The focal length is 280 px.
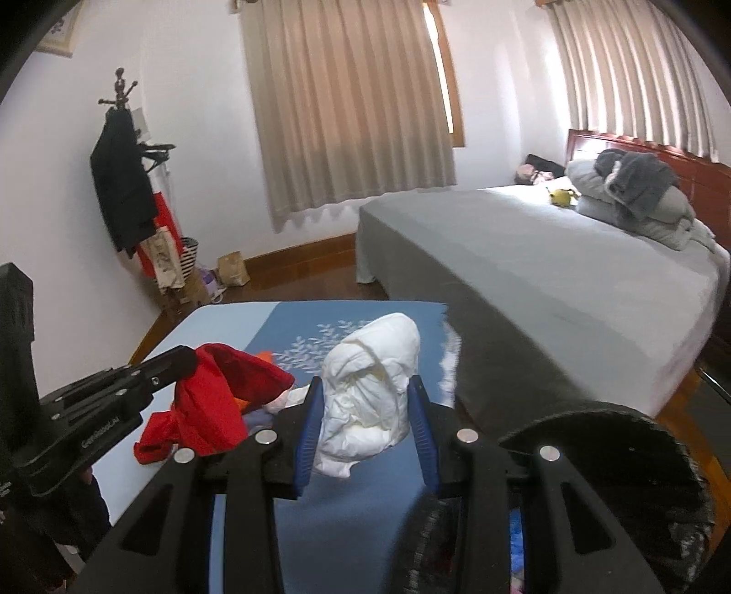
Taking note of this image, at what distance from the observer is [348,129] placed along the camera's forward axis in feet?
5.850

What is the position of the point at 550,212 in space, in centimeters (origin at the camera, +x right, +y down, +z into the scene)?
(93.3, -50.3, 113.9)

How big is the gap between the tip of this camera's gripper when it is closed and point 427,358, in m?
0.256

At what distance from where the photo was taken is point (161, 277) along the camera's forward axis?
1191 mm

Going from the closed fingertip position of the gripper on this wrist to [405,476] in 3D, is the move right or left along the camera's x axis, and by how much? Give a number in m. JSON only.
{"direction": "right", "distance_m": 0.035}

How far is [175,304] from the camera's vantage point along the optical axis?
1.394 meters

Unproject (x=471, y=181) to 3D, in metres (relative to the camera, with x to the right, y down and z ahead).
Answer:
(0.967, -1.204, 2.285)

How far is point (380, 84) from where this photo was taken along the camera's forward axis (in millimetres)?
1629

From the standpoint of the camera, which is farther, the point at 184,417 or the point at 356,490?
the point at 356,490

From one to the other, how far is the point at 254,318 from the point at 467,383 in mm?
593

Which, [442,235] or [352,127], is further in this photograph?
[352,127]

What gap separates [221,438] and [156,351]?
1.619 feet

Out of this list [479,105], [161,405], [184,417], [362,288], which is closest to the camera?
[184,417]

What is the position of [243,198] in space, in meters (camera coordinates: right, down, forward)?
(-0.947, -0.870, 1.887)

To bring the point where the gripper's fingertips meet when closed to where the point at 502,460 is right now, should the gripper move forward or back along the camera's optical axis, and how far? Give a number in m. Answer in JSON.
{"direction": "back", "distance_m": 0.066}

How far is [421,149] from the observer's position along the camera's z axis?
1.963m

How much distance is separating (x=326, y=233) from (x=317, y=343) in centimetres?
193.5

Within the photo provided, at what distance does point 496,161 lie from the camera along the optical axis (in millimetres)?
2249

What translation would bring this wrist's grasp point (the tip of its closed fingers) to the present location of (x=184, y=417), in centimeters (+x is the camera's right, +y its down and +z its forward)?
(-12.2, 3.4, 1.8)

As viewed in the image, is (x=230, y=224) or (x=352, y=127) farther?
(x=230, y=224)

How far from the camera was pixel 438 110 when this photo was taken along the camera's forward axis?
1.812 metres

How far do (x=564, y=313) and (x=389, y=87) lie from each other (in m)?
2.110

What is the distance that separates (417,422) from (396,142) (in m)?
2.256

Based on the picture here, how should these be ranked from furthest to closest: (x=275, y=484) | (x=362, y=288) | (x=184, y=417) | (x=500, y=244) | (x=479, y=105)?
(x=479, y=105) → (x=362, y=288) → (x=500, y=244) → (x=184, y=417) → (x=275, y=484)

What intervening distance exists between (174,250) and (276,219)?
3.080 ft

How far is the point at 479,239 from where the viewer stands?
2.831ft

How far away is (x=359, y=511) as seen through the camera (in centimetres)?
20.5
